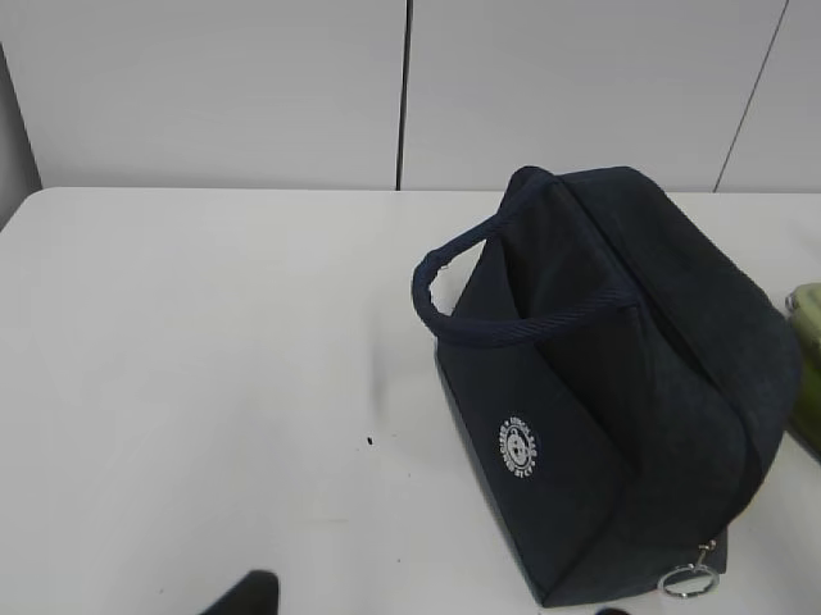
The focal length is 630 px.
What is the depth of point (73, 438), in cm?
41.0
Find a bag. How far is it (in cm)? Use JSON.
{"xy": [616, 385], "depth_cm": 29.6}
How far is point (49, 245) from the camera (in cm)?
54.6
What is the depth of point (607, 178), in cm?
36.7
